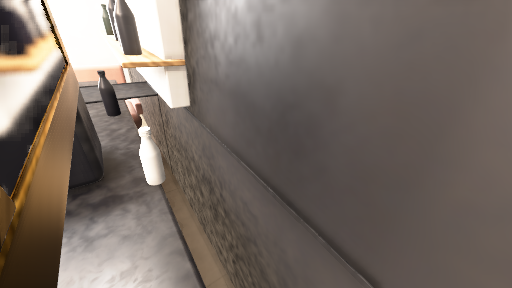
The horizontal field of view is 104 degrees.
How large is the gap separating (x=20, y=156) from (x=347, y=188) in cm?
39.6

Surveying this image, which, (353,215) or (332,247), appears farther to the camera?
(332,247)

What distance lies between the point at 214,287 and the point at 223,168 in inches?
32.30

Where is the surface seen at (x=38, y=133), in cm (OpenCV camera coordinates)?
(-17.8, -0.9, 16.5)

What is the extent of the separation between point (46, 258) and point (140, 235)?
481 millimetres

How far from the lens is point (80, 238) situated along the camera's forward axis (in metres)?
0.505

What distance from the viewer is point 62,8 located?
102.94 inches

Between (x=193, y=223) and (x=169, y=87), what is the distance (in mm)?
1113

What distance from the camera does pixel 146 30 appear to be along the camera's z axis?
34.59 inches

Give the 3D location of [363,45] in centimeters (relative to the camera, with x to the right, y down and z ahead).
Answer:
(15.0, -13.7, 28.0)

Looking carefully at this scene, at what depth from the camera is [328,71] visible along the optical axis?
33.4 cm

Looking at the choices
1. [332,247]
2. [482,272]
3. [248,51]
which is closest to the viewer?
[482,272]

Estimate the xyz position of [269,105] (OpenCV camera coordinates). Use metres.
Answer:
(0.032, -0.093, 0.484)

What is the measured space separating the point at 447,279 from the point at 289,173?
30.0 centimetres

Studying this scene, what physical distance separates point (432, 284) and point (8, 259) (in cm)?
43.3

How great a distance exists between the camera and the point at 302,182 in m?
0.456

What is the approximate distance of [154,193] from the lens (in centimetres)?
65.0

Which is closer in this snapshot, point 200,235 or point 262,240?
point 262,240

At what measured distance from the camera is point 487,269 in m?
0.232

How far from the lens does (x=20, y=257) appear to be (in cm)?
9.2

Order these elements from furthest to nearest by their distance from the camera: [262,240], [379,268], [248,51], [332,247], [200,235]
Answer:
[200,235] > [262,240] > [248,51] > [332,247] > [379,268]

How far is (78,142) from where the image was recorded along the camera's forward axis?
58.2 cm

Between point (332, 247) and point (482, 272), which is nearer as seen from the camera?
point (482, 272)
